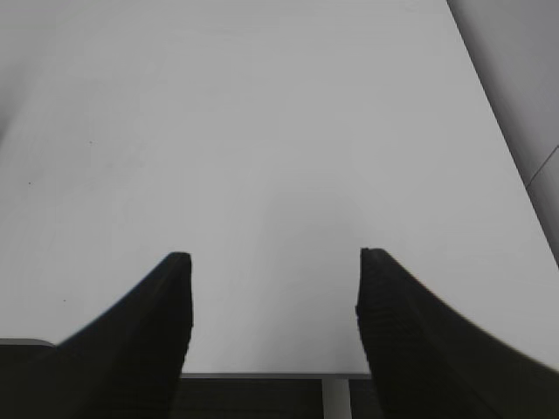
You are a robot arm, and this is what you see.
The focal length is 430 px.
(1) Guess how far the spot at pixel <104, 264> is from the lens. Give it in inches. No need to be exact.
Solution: 15 inches.
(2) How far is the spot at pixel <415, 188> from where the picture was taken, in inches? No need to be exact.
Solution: 17 inches.
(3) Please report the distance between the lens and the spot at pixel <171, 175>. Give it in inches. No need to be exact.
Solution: 17 inches.
